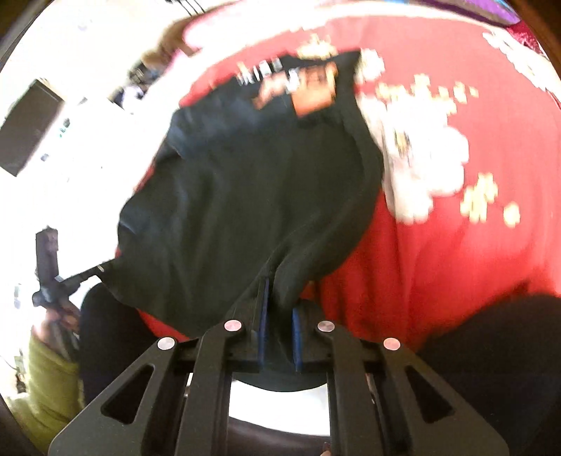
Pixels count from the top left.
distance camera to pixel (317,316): 90 millimeters
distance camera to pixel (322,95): 224 millimeters
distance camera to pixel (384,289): 138 millimeters
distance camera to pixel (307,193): 190 millimeters
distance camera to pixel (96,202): 1055 millimeters
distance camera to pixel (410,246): 136 millimeters
